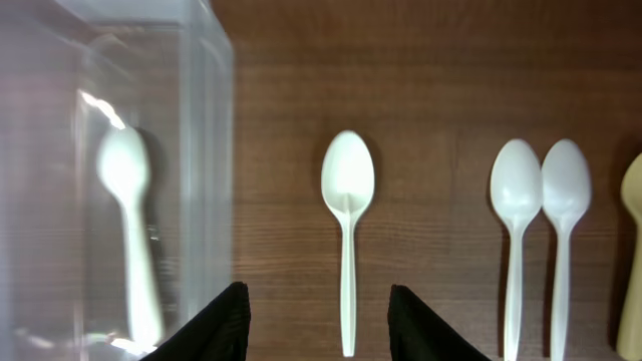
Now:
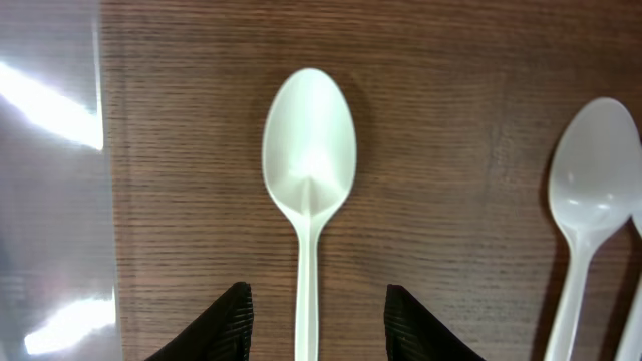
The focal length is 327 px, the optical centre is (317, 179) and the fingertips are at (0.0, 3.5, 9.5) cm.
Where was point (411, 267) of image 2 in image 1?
[412, 247]
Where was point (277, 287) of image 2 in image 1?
[328, 264]
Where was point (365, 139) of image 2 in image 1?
[378, 170]
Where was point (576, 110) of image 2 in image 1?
[500, 147]
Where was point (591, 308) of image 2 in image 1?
[531, 272]
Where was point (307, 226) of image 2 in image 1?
[347, 221]
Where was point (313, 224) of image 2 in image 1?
[351, 220]
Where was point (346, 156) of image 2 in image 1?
[368, 179]
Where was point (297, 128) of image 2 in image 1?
[340, 165]
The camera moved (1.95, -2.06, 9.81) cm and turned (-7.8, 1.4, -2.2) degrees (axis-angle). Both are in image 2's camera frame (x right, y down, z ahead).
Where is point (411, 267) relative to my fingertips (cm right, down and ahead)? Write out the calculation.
Match in image 1: (412, 247)
Lens distortion: small
Corrected for the turn = (412, 247) rotated by (7.8, -1.4, 2.2) degrees = (400, 205)
Disparity in y = 205 − 267 = -62 px
Pixels from centre = 205 − 179 = 26 px
Depth = (focal length × move down − pixels from centre × move ahead) / disparity = (327 × (-2.06) − 26 × 9.81) / (-62) = (-673.62 − 255.06) / (-62) = -928.68 / (-62) = 15.0 cm
Right of the camera = (x − centre x) × depth / focal length = (411 − 317) × 15.0 / 327 = 4.3 cm
Down from the camera = (y − centre y) × depth / focal length = (267 − 179) × 15.0 / 327 = 4.0 cm
Offset = (right, down, depth) − fingertips = (4.3, 4.0, 15.0) − (0.0, 3.5, 9.5) = (4.3, 0.5, 5.5) cm
Would the fingertips close on that exact spot? no
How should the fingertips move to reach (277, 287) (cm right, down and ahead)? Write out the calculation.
Match in image 1: (328, 264)
Lens distortion: small
Corrected for the turn = (328, 264) rotated by (7.8, -1.4, 2.2) degrees = (317, 218)
Disparity in y = 218 − 287 = -69 px
Pixels from centre = 218 − 179 = 39 px
Depth = (focal length × move down − pixels from centre × move ahead) / disparity = (327 × (-2.06) − 39 × 9.81) / (-69) = (-673.62 − 382.59) / (-69) = -1056.21 / (-69) = 15.3 cm
Right of the camera = (x − centre x) × depth / focal length = (277 − 317) × 15.3 / 327 = -1.9 cm
Down from the camera = (y − centre y) × depth / focal length = (287 − 179) × 15.3 / 327 = 5.1 cm
Offset = (right, down, depth) − fingertips = (-1.9, 5.1, 15.3) − (0.0, 3.5, 9.5) = (-1.9, 1.6, 5.8) cm
Would the fingertips close on that exact spot? no
